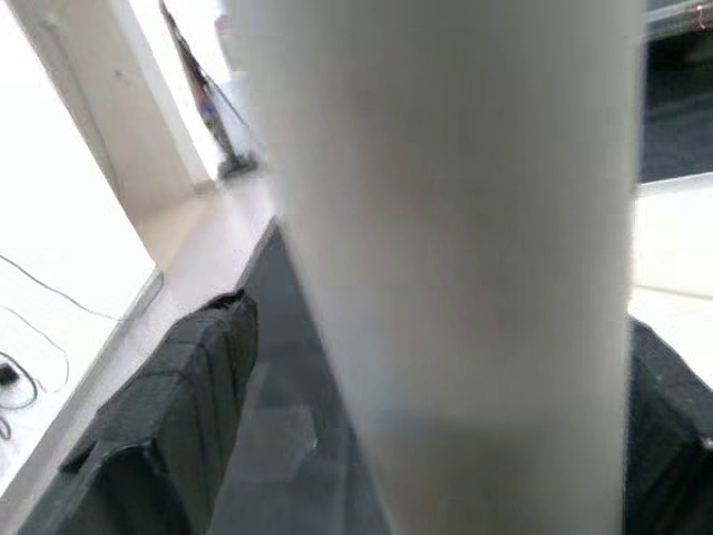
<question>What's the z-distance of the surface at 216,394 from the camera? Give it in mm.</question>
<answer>80mm.</answer>
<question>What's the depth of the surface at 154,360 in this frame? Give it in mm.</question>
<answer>74mm.</answer>
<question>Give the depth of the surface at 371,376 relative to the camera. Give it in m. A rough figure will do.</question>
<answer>0.07m.</answer>
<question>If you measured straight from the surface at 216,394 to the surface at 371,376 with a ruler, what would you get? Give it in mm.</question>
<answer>30mm.</answer>
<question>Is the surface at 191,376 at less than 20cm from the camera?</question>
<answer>Yes.</answer>
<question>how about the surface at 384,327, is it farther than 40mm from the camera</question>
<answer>Yes.</answer>
